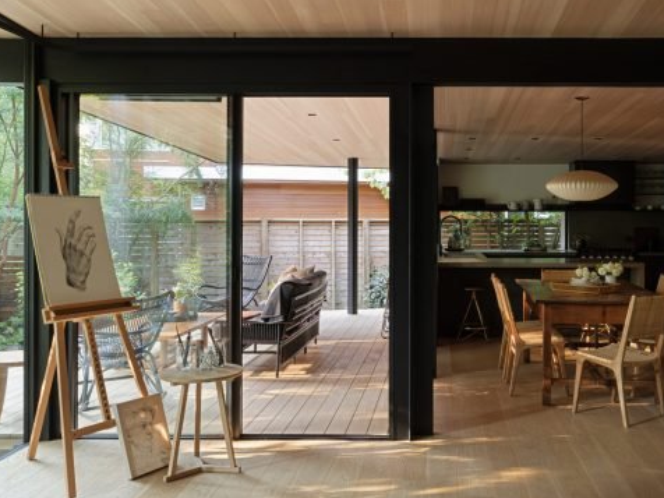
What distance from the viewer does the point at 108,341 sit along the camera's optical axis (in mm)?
4605

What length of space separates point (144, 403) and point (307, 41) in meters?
2.36

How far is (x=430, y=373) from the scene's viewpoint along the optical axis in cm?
441

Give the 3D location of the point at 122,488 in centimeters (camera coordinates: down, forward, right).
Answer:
(125, 379, -107)

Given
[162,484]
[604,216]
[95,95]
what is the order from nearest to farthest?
[162,484] → [95,95] → [604,216]

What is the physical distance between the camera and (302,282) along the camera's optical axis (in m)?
5.86

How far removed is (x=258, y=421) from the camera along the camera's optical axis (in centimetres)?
473

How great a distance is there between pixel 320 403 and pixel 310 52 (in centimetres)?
250

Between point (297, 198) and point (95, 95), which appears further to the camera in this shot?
point (297, 198)

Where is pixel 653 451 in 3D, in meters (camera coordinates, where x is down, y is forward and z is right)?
(1.24, 3.98, 1.96)

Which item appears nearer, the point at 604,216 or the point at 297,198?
the point at 297,198

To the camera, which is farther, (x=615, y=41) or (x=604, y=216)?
(x=604, y=216)

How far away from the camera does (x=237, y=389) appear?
459cm

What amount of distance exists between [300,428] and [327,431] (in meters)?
0.19

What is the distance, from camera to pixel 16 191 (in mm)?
4478

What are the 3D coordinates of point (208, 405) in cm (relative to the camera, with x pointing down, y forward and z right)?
(100, 458, -77)

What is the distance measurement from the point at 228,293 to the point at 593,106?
3972mm

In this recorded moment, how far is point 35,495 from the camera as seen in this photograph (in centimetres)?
371

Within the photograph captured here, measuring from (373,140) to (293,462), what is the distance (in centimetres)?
227

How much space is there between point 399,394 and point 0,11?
3230mm

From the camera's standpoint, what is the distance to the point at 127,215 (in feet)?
15.2

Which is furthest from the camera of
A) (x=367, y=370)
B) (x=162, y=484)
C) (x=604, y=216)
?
(x=604, y=216)

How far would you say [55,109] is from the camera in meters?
4.61
